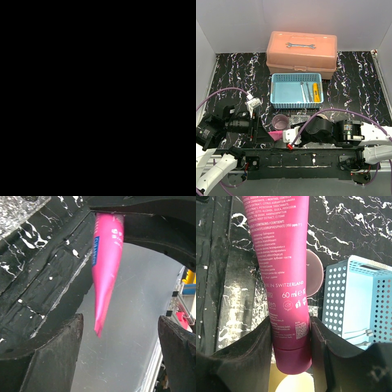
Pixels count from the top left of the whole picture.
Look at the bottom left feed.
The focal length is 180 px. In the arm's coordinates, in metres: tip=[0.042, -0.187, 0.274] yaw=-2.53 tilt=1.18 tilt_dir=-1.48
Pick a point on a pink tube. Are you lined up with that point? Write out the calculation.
Pink tube: pixel (107, 257)
Where the gripper would land if lowered straight down: (8, 309)
Gap right in the picture ≈ -0.009 m (measured in the arm's xy plane; from this camera angle, the point appears right of the landing spot)
Gap up in the picture ≈ 0.050 m
Picture right, in the arm's axes = (cos(yaw), sin(yaw)) = (cos(-2.53), sin(-2.53)) = (-0.819, -0.574)
Picture up, in the arm's axes = (-sin(yaw), cos(yaw)) = (0.574, -0.819)
Move = gap right × picture right + gap up × picture up = -0.009 × (-0.819, -0.574) + 0.050 × (0.574, -0.819) = (0.036, -0.036) m
New position = tip + move = (0.042, -0.187) + (0.036, -0.036) = (0.078, -0.223) m
Distance to move = √(0.036² + (-0.036)²) = 0.051 m
Lined up (within 0.02 m)? 0.051 ≥ 0.02, so no
